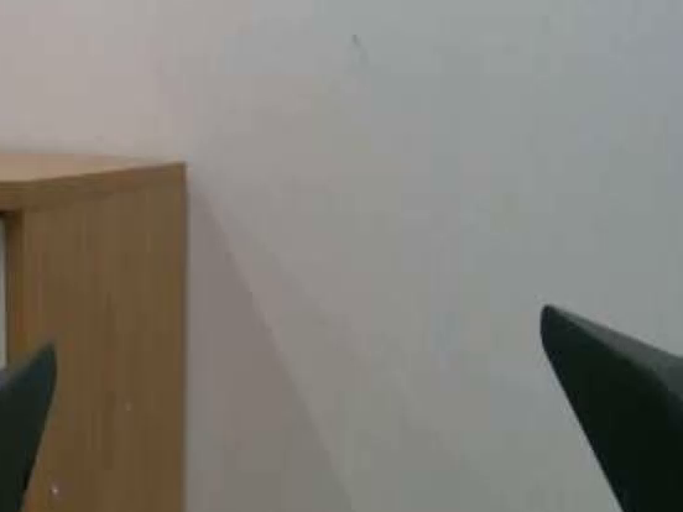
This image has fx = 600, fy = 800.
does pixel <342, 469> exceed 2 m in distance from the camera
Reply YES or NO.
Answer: NO
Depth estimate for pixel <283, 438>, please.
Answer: ~0.664 m
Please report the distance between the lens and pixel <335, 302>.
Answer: ~0.646 m
